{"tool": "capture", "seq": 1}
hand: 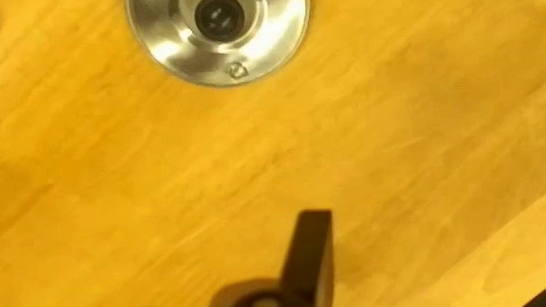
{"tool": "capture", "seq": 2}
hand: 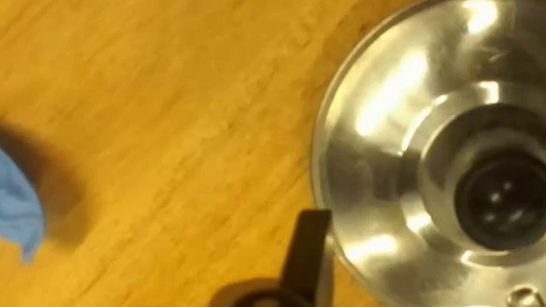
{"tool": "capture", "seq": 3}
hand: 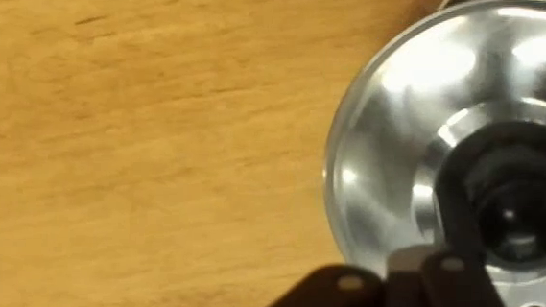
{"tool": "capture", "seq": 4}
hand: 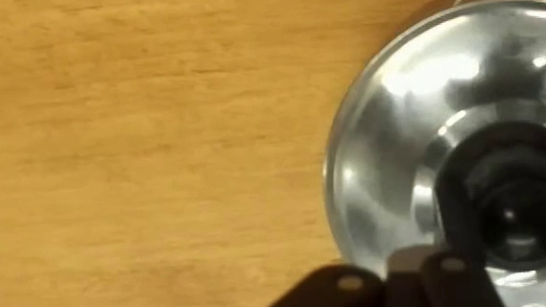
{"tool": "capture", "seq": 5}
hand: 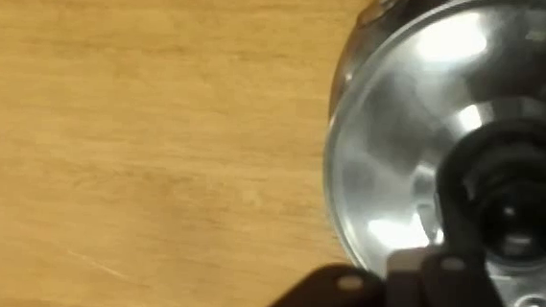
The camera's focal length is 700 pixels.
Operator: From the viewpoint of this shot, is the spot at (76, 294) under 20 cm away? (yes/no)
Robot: no
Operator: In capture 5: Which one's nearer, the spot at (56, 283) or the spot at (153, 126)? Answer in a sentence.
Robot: For the spot at (56, 283) versus the spot at (153, 126), closer to the camera is the spot at (153, 126).
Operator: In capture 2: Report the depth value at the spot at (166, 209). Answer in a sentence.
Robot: The estimated depth of the spot at (166, 209) from the camera is 20.6 cm.
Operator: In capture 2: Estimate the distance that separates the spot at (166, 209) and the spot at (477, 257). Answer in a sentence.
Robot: Between the spot at (166, 209) and the spot at (477, 257), the distance is 8.7 cm.
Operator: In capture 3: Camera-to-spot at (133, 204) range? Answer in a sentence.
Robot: Looking through the camera, the spot at (133, 204) is about 29.3 cm away.
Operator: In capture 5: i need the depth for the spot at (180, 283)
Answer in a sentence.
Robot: The camera is separated from the spot at (180, 283) by 32.3 cm.
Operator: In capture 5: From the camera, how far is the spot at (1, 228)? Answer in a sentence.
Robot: Measured from the camera, the spot at (1, 228) is 33.7 cm away.
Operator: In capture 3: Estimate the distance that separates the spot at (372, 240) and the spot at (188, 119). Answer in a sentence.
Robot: The 3D distance between the spot at (372, 240) and the spot at (188, 119) comes to 11.3 cm.
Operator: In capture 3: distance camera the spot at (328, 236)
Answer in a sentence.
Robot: The camera sees the spot at (328, 236) at a depth of 28.0 cm.
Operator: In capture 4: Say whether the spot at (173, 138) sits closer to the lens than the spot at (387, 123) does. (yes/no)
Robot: no
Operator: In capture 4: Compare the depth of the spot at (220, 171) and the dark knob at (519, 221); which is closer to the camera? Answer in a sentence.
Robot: Between the spot at (220, 171) and the dark knob at (519, 221), the one that comes first in depth is the dark knob at (519, 221).
